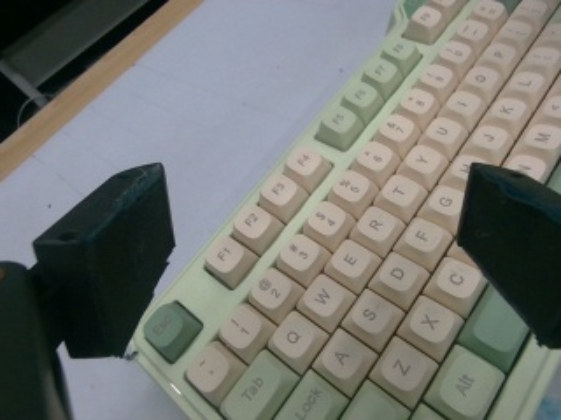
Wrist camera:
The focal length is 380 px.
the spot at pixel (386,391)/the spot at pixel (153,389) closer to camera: The spot at pixel (386,391)
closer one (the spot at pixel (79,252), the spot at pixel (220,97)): The spot at pixel (79,252)
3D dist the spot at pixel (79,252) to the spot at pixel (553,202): 9.2 cm
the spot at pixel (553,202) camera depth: 7.5 cm
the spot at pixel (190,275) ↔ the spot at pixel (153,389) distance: 6.0 cm
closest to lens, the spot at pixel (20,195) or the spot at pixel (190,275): The spot at pixel (190,275)
